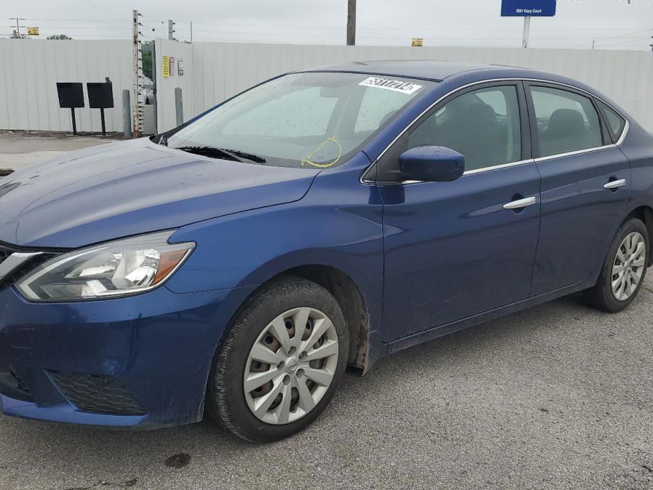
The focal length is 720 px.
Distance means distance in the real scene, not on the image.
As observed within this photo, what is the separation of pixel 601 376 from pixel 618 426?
595mm

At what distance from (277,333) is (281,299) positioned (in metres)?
0.14

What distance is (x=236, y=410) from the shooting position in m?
2.79

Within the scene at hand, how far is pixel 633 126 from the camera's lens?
4.81m

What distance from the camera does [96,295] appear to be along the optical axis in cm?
247

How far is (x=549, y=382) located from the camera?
12.1 ft

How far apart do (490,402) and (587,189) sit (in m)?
1.53

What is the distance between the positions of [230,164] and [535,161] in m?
1.73

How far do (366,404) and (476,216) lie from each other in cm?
107

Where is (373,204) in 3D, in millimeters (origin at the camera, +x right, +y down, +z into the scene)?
(206, -179, 3147)

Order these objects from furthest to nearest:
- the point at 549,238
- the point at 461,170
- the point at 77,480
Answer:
the point at 549,238, the point at 461,170, the point at 77,480

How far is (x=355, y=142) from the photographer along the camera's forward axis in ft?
10.9

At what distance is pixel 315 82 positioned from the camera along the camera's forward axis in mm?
4051

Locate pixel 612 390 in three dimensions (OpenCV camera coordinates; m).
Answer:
(1.47, 0.75, 3.64)

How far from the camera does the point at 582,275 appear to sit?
4.41 metres

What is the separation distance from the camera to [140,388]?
256 cm

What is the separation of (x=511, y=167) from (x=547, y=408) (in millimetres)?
1265

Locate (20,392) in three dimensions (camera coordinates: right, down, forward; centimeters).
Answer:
(-112, 54, 265)

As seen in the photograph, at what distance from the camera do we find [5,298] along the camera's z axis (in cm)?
256

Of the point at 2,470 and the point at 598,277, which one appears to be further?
the point at 598,277

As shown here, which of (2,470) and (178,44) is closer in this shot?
(2,470)

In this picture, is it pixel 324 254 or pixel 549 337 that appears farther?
pixel 549 337

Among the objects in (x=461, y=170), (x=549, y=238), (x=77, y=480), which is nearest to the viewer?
(x=77, y=480)
